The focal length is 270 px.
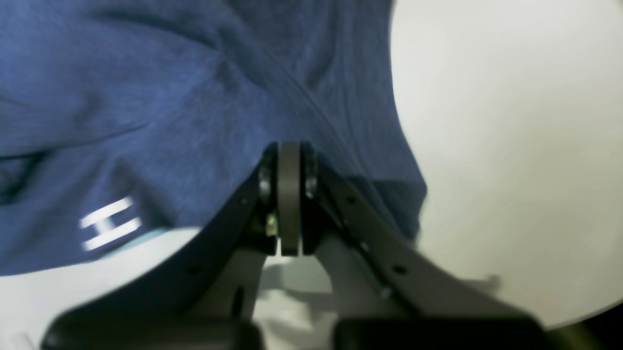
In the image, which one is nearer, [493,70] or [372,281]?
[372,281]

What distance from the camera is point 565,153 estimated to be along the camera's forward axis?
14.2cm

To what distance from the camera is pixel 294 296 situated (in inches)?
7.02

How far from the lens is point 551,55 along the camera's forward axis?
0.446 ft

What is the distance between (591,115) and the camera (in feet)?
0.451

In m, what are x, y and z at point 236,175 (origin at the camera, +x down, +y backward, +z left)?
(0.000, -0.151, 0.042)

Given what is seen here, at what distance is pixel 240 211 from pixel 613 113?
192 millimetres

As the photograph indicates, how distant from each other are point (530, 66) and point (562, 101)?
1.00 inches

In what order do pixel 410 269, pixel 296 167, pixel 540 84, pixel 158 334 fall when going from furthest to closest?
1. pixel 540 84
2. pixel 296 167
3. pixel 410 269
4. pixel 158 334

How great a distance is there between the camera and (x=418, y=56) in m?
0.145

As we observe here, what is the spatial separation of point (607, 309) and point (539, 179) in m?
0.091

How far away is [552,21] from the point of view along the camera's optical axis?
134 millimetres

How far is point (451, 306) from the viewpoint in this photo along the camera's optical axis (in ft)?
0.167

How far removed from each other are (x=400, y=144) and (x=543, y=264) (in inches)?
4.28

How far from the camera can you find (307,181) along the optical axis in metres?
0.092

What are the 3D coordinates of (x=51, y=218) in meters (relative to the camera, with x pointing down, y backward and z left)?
(0.030, -0.179, 0.177)

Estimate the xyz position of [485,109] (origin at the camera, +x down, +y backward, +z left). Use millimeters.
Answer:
(-36, -144, -95)

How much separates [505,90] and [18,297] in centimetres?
37.5

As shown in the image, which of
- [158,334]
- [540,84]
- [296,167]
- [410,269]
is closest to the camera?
[158,334]

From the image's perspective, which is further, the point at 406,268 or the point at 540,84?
the point at 540,84

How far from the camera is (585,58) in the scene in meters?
0.134

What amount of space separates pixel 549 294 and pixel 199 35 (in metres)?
0.252

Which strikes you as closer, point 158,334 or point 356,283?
point 158,334
